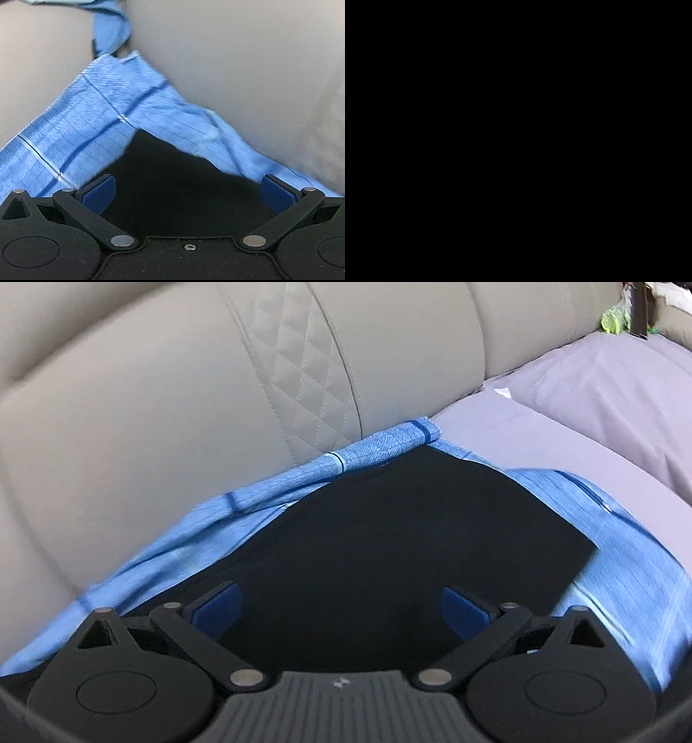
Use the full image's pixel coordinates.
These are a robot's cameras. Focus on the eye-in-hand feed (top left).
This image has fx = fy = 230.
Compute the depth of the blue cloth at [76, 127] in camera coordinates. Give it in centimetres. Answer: I'd estimate 24.9 cm.
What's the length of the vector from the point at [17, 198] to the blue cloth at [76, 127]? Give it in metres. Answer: Just about 0.180 m.
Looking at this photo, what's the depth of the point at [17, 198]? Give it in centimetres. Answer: Estimated at 7.9 cm.
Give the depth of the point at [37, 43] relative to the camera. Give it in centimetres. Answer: 22.5 cm or so.
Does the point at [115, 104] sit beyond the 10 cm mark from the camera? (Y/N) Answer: Y
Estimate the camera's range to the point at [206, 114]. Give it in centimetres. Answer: Looks like 26.4 cm.
